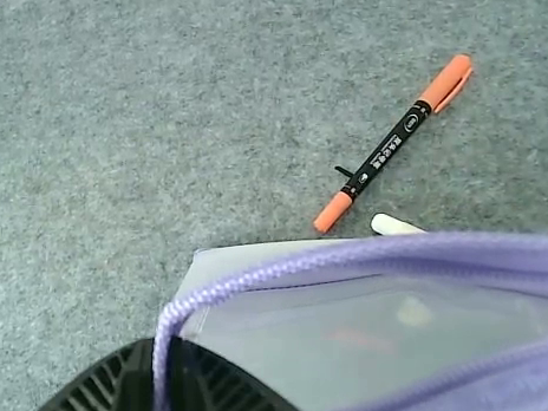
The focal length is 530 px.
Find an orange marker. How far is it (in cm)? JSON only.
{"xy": [449, 82], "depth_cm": 27.4}
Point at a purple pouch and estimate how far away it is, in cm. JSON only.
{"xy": [412, 341], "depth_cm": 23.9}
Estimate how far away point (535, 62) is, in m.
0.276
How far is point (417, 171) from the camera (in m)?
0.276
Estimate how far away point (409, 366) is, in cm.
23.3
